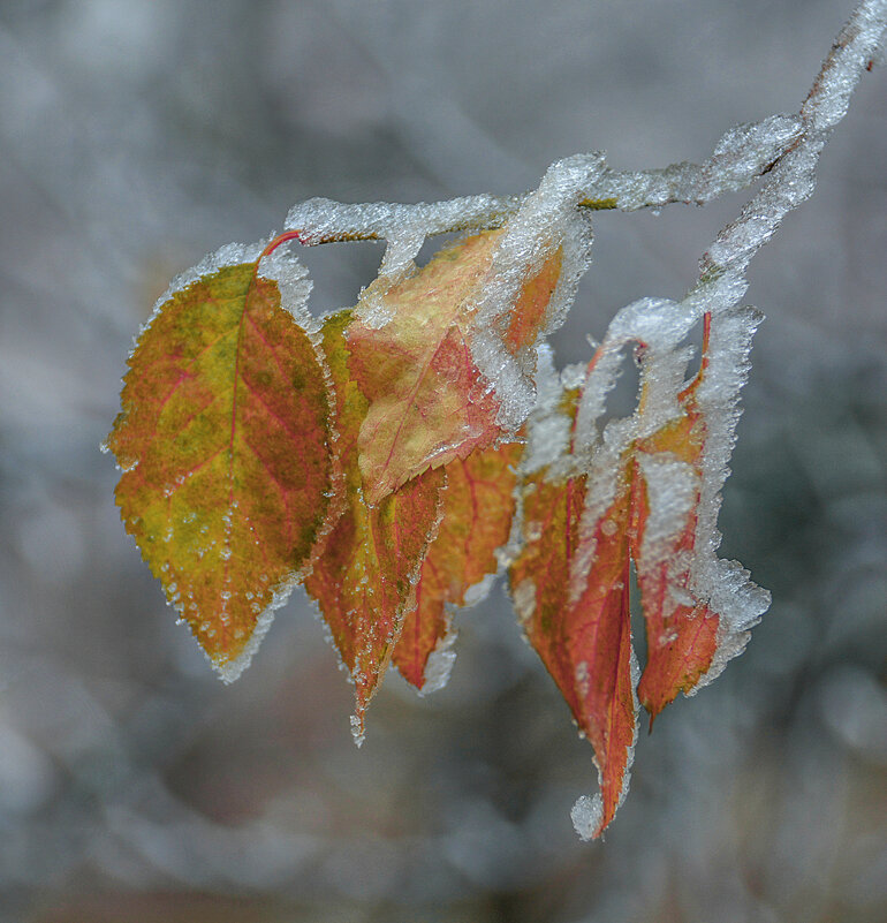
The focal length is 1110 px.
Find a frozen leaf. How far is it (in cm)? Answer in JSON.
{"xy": [582, 610], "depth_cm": 11.1}
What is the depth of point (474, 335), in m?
0.103
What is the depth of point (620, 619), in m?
0.111
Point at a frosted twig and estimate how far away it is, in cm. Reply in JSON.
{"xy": [599, 195], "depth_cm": 10.9}
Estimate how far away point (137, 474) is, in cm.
11.5
